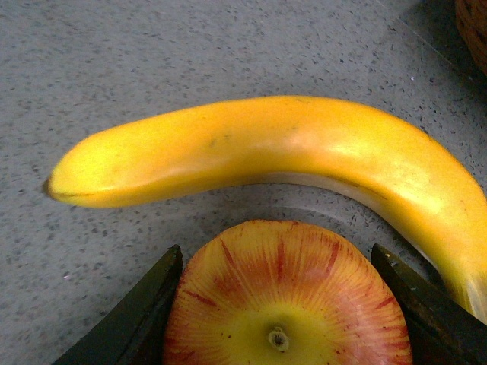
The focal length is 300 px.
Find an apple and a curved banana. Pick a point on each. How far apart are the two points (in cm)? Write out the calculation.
Apple: pixel (276, 292), depth ≈ 6.9 cm
Curved banana: pixel (348, 148), depth ≈ 11.4 cm
Gap in the image plane ≈ 5.0 cm
Depth gap = 11.4 - 6.9 = 4.5 cm
Distance = √(gap in the image plane² + depth gap²) = √(5.0² + 4.5²) = 6.7 cm
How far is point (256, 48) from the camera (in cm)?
17.4
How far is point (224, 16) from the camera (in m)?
0.182
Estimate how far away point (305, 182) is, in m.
0.133
